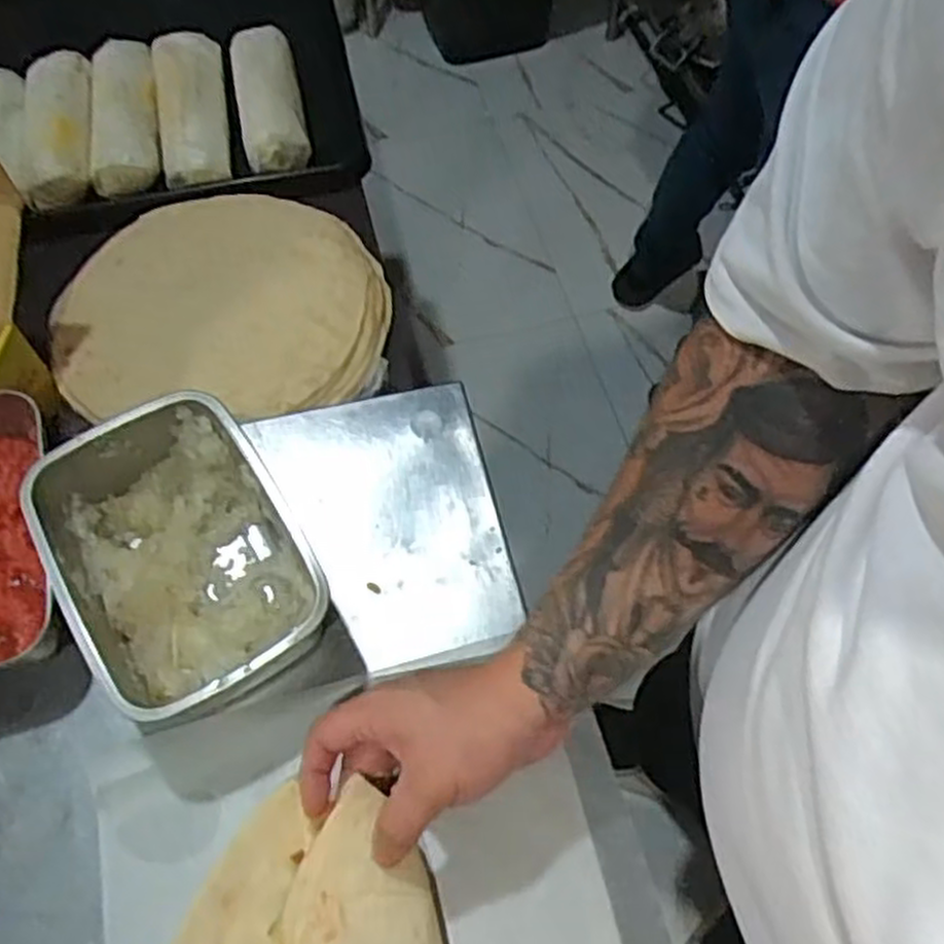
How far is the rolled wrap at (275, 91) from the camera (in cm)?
77.8
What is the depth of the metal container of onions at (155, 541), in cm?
50.3
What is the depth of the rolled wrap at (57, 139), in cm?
75.2
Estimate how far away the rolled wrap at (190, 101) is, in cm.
76.8
